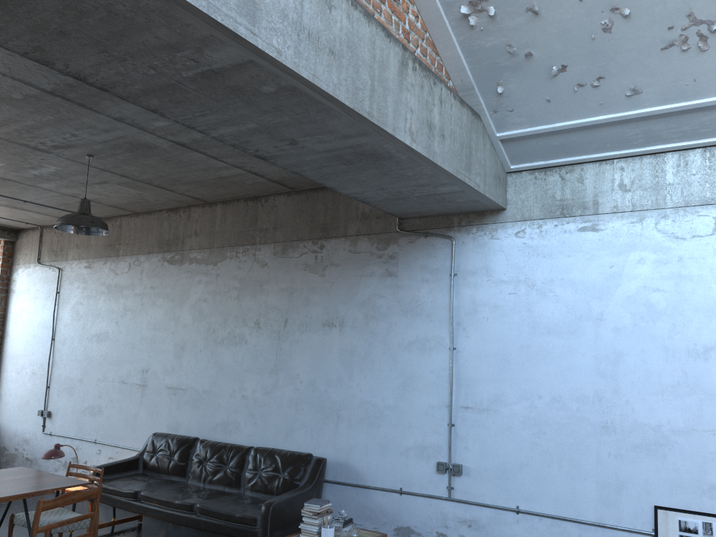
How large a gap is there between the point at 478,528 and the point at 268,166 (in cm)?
394

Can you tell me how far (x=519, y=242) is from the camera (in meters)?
5.61

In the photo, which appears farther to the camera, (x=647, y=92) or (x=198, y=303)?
(x=198, y=303)

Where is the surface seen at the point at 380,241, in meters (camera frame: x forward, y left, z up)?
(6.41, -0.23, 0.28)

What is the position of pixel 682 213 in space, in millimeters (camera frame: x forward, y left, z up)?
(4930, -2582, 436)

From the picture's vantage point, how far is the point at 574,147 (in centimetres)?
531

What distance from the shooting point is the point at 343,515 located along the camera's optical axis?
5605 millimetres

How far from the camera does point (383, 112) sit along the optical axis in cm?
383

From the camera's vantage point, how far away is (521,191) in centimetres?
567

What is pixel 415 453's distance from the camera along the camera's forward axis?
5868 mm

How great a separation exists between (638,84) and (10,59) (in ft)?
14.5

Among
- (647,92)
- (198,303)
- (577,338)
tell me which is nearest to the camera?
(647,92)

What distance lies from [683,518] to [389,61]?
394 cm

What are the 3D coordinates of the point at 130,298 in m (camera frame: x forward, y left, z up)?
(8.43, 3.09, -0.40)

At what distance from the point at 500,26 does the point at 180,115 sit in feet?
7.87

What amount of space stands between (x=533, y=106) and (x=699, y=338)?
87.3 inches

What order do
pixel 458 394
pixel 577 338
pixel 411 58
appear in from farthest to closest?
pixel 458 394
pixel 577 338
pixel 411 58

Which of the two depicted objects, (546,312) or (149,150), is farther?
(149,150)

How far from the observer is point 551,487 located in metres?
5.17

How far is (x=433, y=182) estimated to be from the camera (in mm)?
4932

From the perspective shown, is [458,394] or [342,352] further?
[342,352]

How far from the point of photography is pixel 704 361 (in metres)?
4.71

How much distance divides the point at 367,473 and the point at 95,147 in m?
4.09
